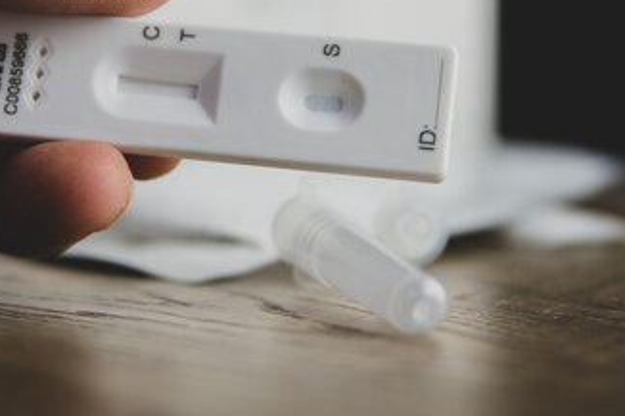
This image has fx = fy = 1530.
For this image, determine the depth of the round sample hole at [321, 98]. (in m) About 0.207 meters.
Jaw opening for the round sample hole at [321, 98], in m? Something like 0.008 meters.
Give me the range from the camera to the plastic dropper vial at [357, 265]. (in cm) Estimated at 21.2 centimeters.
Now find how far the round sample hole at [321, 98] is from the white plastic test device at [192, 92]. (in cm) I get 1.9 centimeters.
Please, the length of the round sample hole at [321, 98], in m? Maybe 0.011 meters.
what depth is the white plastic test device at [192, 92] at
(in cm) Approximately 21.3 centimeters.
